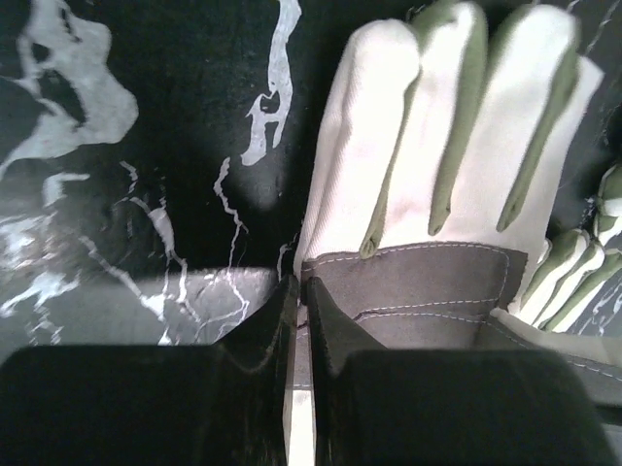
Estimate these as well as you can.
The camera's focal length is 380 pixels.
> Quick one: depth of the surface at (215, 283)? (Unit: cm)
Approximately 14.6 centimetres.
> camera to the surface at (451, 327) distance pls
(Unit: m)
Around 0.206 metres.
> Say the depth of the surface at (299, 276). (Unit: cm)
The depth is 15.2 centimetres.
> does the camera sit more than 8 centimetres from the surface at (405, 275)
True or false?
true
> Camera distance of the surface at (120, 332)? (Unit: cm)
It's roughly 13.8 centimetres from the lens.
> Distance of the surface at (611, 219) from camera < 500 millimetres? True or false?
true
